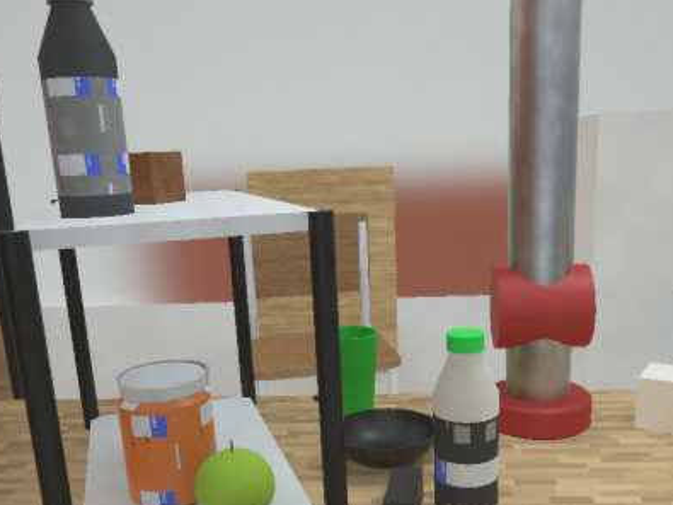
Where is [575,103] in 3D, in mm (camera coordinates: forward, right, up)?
(720, 234, 144)

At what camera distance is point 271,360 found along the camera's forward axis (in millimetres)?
2082

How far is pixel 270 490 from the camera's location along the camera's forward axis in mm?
553

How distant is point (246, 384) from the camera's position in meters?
0.874

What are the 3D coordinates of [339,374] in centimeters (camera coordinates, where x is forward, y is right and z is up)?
(49.0, 0.2, -8.5)

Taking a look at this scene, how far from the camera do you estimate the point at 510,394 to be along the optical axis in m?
0.768

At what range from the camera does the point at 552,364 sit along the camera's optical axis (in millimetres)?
739

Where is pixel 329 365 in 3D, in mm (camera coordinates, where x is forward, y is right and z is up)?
(485, -5, -78)

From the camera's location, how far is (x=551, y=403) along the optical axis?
739 millimetres

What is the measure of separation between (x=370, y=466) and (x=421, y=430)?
0.274ft

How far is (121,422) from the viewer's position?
23.22 inches

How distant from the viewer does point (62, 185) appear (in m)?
0.507

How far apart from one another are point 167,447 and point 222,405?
0.909 ft

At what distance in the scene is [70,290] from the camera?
80.4cm
